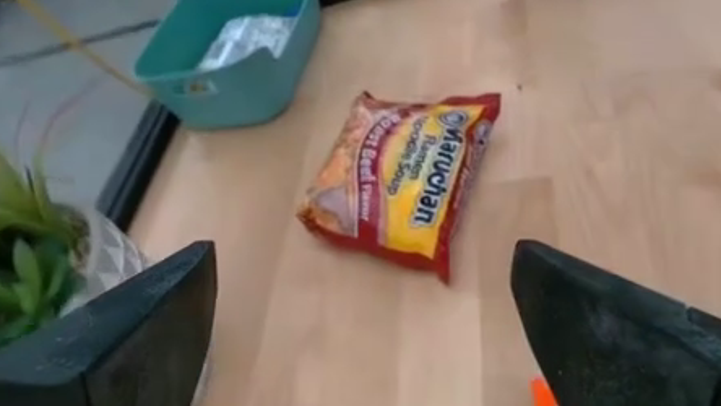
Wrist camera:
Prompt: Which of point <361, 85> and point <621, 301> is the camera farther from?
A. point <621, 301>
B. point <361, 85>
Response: B

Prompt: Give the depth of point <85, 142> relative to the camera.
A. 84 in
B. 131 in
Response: A

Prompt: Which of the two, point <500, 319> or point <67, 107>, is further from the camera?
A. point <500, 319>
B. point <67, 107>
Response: B

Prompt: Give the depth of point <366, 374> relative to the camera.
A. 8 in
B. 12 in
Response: B

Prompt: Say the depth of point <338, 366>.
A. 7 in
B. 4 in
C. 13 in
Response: C

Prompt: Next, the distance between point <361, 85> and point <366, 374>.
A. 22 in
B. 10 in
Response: B

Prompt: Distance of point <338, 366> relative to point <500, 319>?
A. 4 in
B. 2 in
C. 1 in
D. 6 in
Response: A

